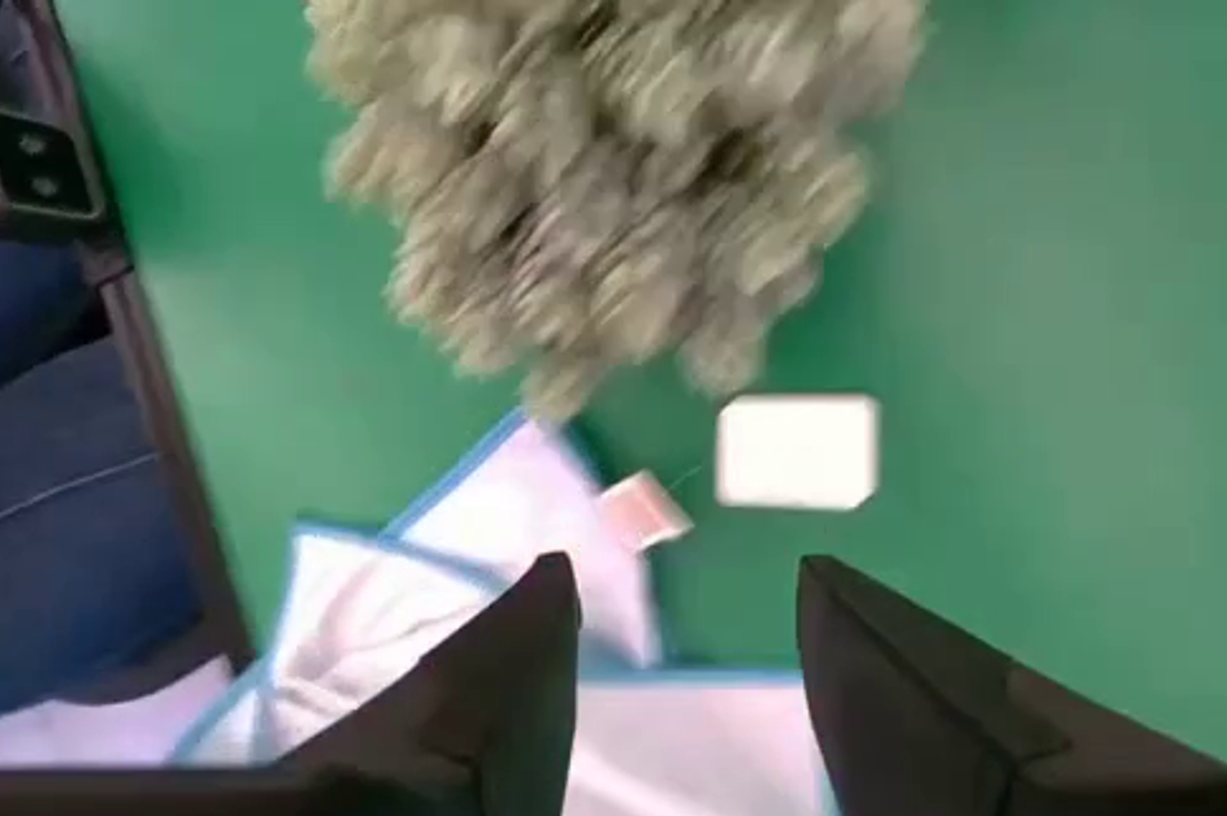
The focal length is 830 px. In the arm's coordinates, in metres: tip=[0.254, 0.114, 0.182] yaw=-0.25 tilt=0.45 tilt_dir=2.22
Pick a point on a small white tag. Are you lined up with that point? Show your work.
Small white tag: at (797, 452)
Spot straight below the gripper: (842, 463)
Offset right in the image ~ -0.016 m
Offset up in the image ~ 0.003 m
Image right, in the arm's axes = (cos(yaw), sin(yaw)) = (cos(-0.25), sin(-0.25)) = (0.969, -0.247)
Image up, in the arm's axes = (-sin(yaw), cos(yaw)) = (0.247, 0.969)
Move = offset right * image right + offset up * image up = -0.016 * (0.969, -0.247) + 0.003 * (0.247, 0.969) = (-0.015, 0.007) m
Target = tip + move = (0.254, 0.114) + (-0.015, 0.007) = (0.239, 0.121) m
Distance to move = sqrt((-0.015)**2 + 0.007**2) = 0.017 m
Lined up (within 0.02 m)? 0.017 < 0.02, so yes
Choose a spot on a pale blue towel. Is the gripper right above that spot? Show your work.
Pale blue towel: at (373, 606)
Spot straight below the gripper: (842, 463)
Offset right in the image ~ -0.186 m
Offset up in the image ~ -0.065 m
Image right, in the arm's axes = (cos(yaw), sin(yaw)) = (cos(-0.25), sin(-0.25)) = (0.969, -0.247)
Image up, in the arm's axes = (-sin(yaw), cos(yaw)) = (0.247, 0.969)
Move = offset right * image right + offset up * image up = -0.186 * (0.969, -0.247) + (-0.065) * (0.247, 0.969) = (-0.196, -0.017) m
Target = tip + move = (0.254, 0.114) + (-0.196, -0.017) = (0.058, 0.097) m
Distance to move = sqrt((-0.196)**2 + (-0.017)**2) = 0.197 m
Lined up (within 0.02 m)? 0.197 >= 0.02, so no
